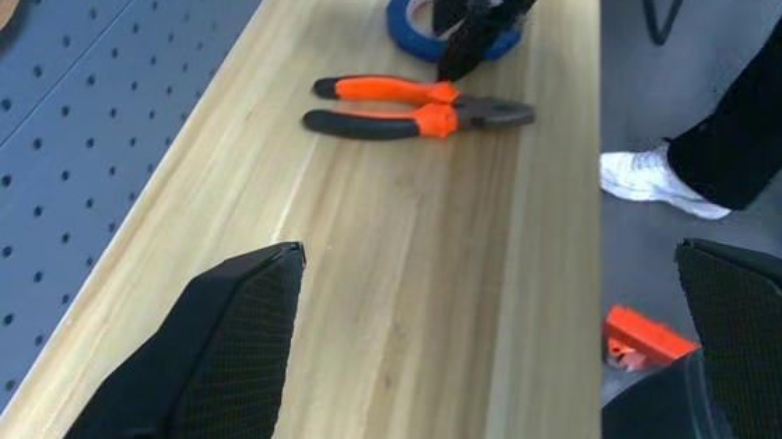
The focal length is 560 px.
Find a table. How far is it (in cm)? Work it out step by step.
Position in the image: (421, 287)
Endpoints: (116, 235), (599, 235)
Size in pixels = 599 - 116 = 483 px
Actual size ≈ 28.4 cm
Depth = focal length · actual size / size in pixels = 560 · 28.4 / 483 = 32.9 cm
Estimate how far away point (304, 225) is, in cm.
32.9
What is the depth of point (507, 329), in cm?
29.1
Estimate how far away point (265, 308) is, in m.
0.083
